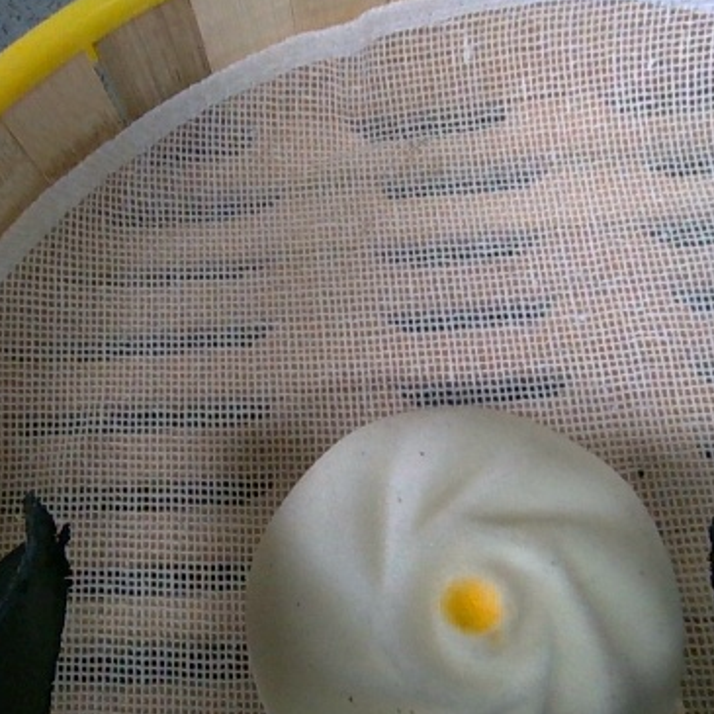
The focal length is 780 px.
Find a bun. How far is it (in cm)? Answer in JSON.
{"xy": [454, 638], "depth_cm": 8.5}
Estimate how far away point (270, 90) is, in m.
0.14
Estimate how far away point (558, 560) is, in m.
0.09
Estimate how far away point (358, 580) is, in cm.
9.1
